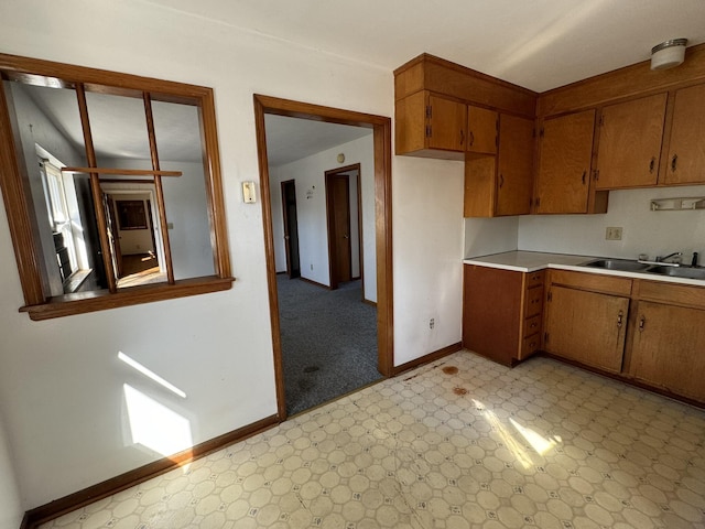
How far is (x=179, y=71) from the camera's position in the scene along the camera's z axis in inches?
61.7

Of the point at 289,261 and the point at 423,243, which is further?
the point at 289,261

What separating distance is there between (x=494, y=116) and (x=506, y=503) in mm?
2563

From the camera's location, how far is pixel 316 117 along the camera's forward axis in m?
2.04

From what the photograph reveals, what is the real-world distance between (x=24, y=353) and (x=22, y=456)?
488mm

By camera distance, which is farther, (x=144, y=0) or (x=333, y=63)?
(x=333, y=63)

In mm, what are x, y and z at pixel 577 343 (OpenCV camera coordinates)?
(1858, 650, 2570)

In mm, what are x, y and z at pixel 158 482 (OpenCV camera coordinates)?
(-1037, 1160, 1662)

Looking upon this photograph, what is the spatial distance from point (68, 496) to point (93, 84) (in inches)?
77.2

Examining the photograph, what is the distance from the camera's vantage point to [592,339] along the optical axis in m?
2.48

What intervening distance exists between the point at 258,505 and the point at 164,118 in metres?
3.13

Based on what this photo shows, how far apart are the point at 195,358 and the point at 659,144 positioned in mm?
3433

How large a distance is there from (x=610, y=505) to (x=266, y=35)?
296cm

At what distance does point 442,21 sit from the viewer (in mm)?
1698

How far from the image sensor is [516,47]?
2014mm

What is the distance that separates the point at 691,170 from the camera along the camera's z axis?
2131 millimetres

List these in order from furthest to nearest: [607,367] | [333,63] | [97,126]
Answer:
[97,126] > [607,367] > [333,63]

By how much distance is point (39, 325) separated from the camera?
1.39 m

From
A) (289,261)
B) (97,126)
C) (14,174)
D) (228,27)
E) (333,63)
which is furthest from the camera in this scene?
(289,261)

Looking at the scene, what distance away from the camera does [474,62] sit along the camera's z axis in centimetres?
220

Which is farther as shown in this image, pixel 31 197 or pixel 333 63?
pixel 333 63

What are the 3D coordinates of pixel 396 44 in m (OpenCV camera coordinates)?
(0.27, -1.36, 1.92)

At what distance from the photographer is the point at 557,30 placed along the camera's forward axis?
1809 mm
